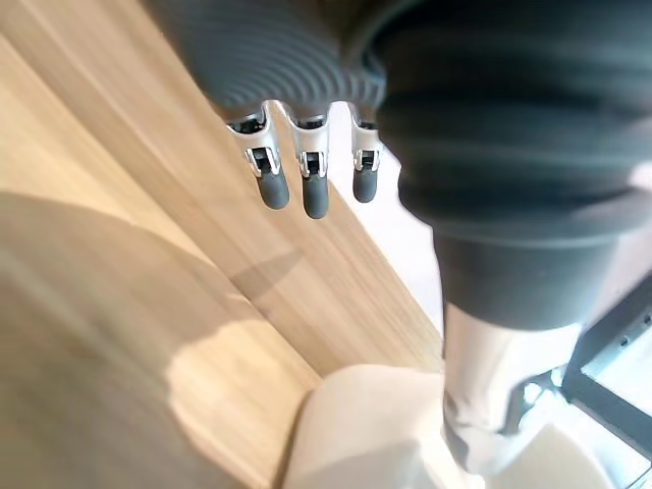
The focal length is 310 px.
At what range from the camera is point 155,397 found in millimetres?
73

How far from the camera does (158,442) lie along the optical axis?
0.068 meters

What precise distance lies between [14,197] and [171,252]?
0.042m

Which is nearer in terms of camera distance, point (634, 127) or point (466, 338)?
point (634, 127)

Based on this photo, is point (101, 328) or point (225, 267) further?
point (225, 267)

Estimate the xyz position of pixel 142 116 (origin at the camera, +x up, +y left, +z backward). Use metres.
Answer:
(0.048, 0.068, -0.108)

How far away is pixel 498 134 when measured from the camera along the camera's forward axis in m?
0.046

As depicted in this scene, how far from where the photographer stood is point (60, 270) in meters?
0.069

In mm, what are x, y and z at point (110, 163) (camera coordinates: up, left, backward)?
(30, 76, -105)

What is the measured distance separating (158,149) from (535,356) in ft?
0.430

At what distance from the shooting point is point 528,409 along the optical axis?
0.242 feet

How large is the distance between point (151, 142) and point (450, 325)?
0.379ft

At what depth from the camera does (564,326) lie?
0.212ft

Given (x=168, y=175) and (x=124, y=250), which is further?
(x=168, y=175)

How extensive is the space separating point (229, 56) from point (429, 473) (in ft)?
0.449

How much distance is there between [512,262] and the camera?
57 millimetres

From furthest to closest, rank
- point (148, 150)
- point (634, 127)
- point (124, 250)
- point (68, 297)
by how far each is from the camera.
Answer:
point (148, 150), point (124, 250), point (68, 297), point (634, 127)

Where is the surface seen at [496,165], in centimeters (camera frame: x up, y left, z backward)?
(1.4, -2.5, -4.8)

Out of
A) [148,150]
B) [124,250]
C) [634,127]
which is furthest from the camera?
[148,150]

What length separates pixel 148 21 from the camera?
10.5cm

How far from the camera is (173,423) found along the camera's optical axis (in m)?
0.073

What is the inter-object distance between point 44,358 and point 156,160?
7.6 cm
